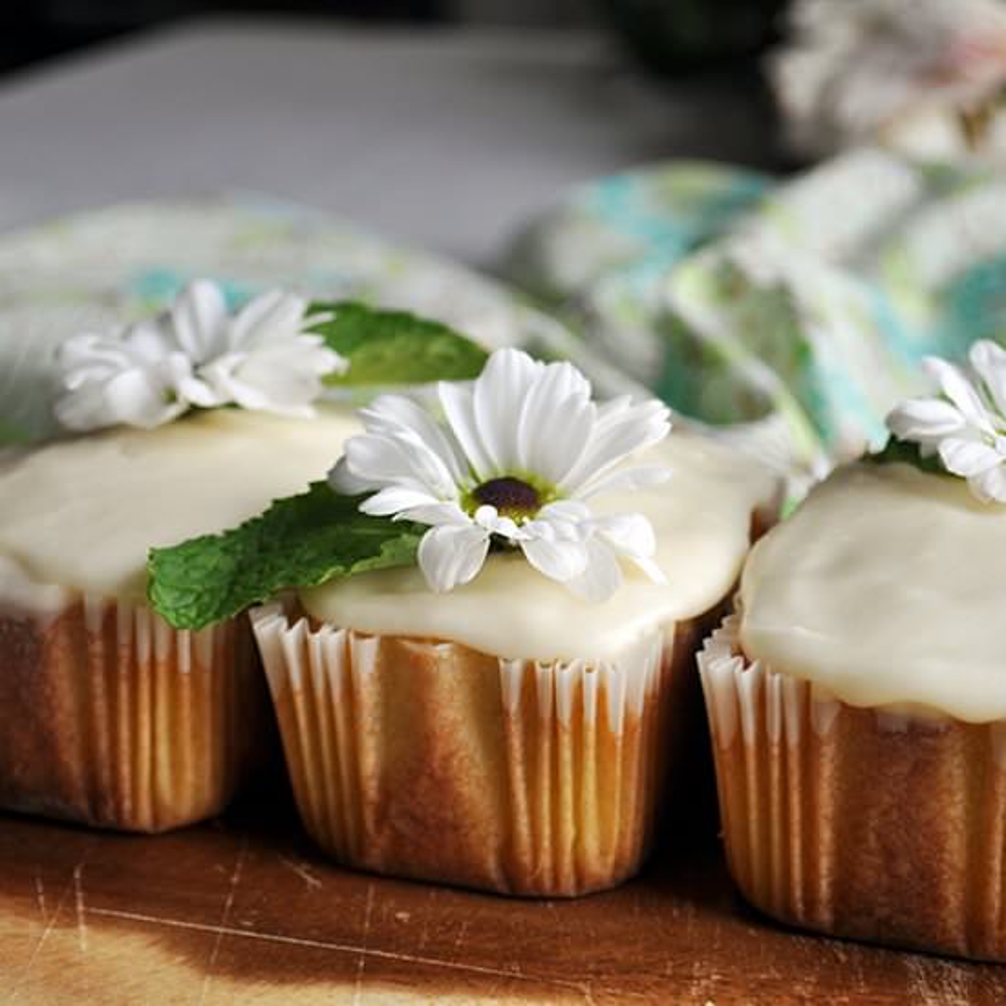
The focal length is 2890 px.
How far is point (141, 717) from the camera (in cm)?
43.3
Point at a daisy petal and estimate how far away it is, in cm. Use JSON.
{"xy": [502, 405], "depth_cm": 41.6}
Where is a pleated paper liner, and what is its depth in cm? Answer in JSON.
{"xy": [472, 754], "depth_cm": 41.2}
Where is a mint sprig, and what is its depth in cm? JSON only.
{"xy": [273, 556], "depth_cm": 41.5}
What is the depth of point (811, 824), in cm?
40.2
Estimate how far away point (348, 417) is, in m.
0.46
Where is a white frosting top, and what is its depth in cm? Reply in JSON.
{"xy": [545, 604], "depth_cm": 40.1}
